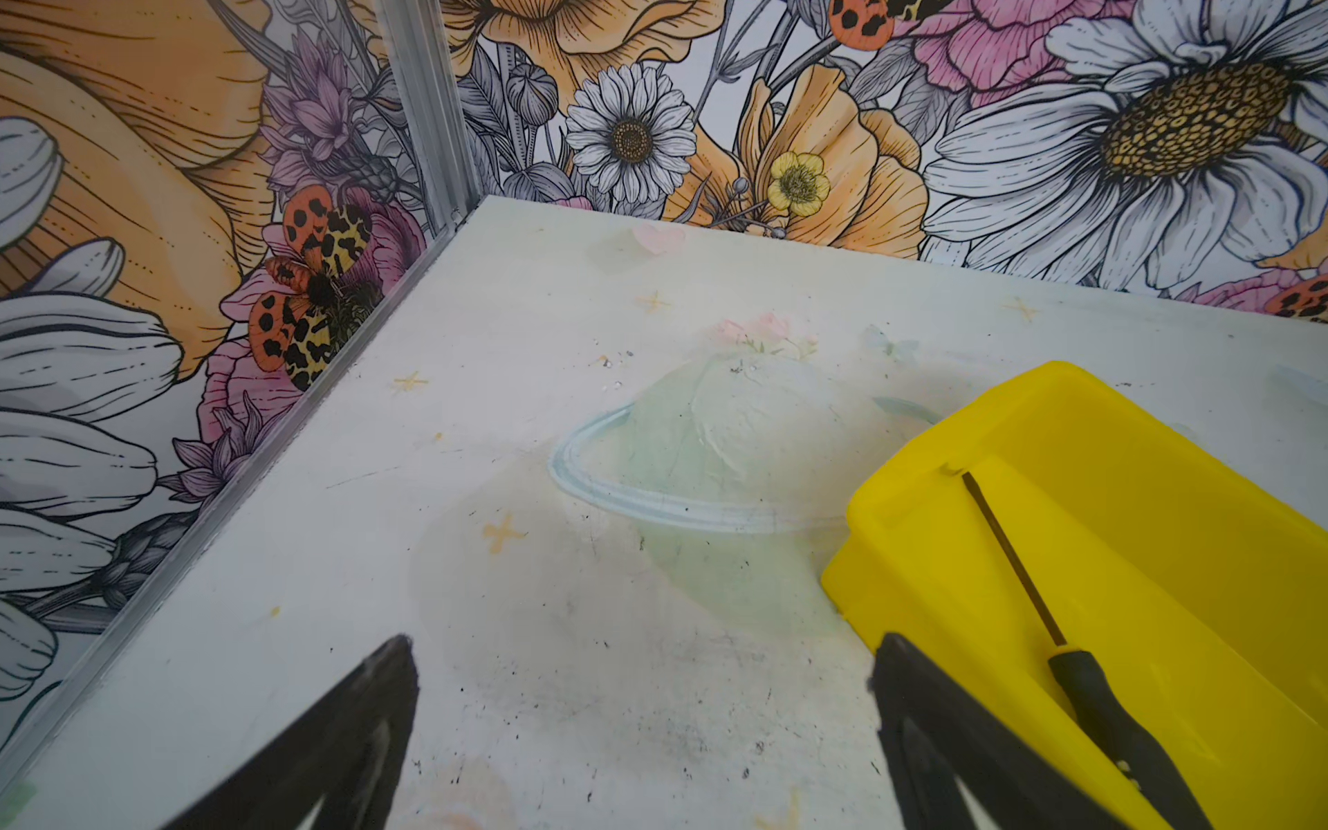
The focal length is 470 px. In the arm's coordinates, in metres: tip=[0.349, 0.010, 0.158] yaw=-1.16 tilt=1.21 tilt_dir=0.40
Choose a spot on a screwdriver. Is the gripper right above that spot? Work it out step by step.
Screwdriver: pixel (1122, 739)
Spot straight below the gripper: (632, 772)
Error right in the image ~ 0.218 m
Error up in the image ~ 0.009 m
Image right, in the arm's axes = (cos(yaw), sin(yaw)) = (cos(-1.16), sin(-1.16)) = (0.399, -0.917)
Image up, in the arm's axes = (-sin(yaw), cos(yaw)) = (0.917, 0.399)
Move = error right * image right + error up * image up = 0.218 * (0.399, -0.917) + 0.009 * (0.917, 0.399) = (0.095, -0.196) m
Target = tip + move = (0.349, 0.010) + (0.095, -0.196) = (0.444, -0.186) m
Distance to move = sqrt(0.095**2 + (-0.196)**2) = 0.218 m
Lined up (within 0.02 m)? 0.218 >= 0.02, so no
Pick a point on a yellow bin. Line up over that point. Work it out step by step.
Yellow bin: pixel (1178, 568)
Spot straight below the gripper: (632, 772)
Error right in the image ~ 0.289 m
Error up in the image ~ 0.078 m
Image right, in the arm's axes = (cos(yaw), sin(yaw)) = (cos(-1.16), sin(-1.16)) = (0.399, -0.917)
Image up, in the arm's axes = (-sin(yaw), cos(yaw)) = (0.917, 0.399)
Move = error right * image right + error up * image up = 0.289 * (0.399, -0.917) + 0.078 * (0.917, 0.399) = (0.187, -0.234) m
Target = tip + move = (0.349, 0.010) + (0.187, -0.234) = (0.536, -0.224) m
Distance to move = sqrt(0.187**2 + (-0.234)**2) = 0.300 m
Lined up already (within 0.02 m)? 0.300 >= 0.02, so no
